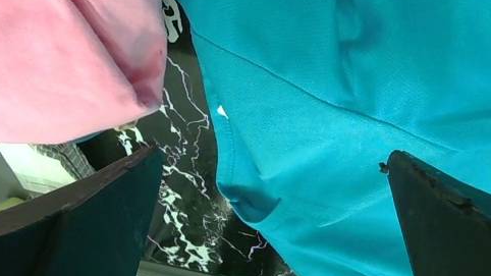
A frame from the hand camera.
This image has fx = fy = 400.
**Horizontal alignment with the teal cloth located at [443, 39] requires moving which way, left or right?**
Right.

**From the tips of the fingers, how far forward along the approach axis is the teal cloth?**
6cm.

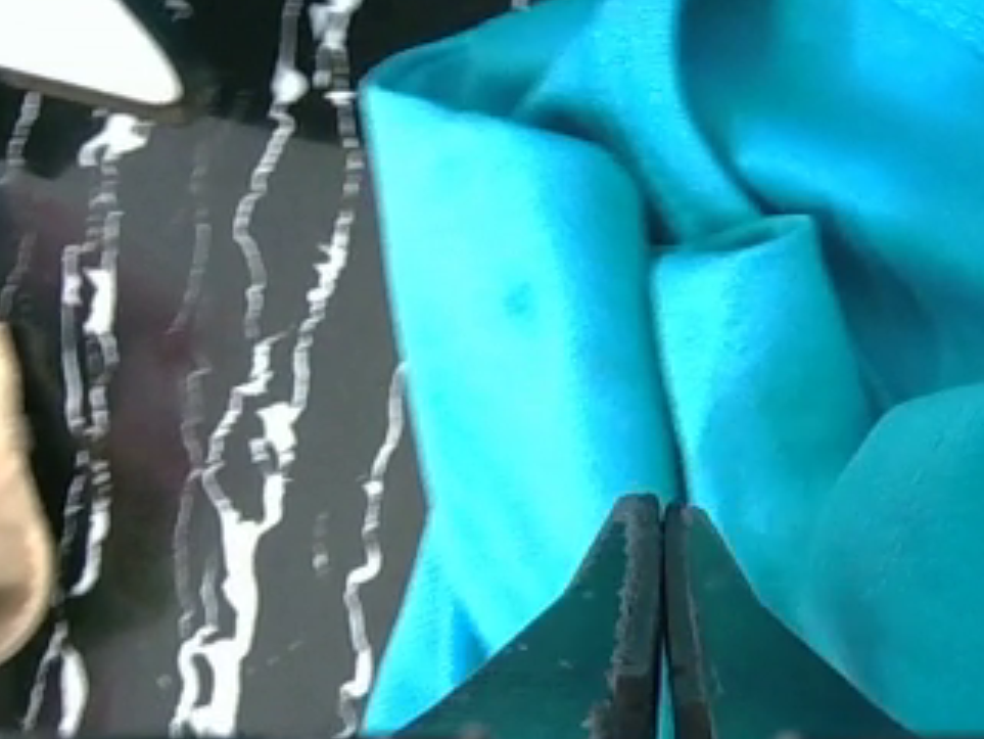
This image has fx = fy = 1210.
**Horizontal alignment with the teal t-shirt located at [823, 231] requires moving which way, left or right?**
Right.

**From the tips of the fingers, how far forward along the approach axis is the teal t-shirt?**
4cm.

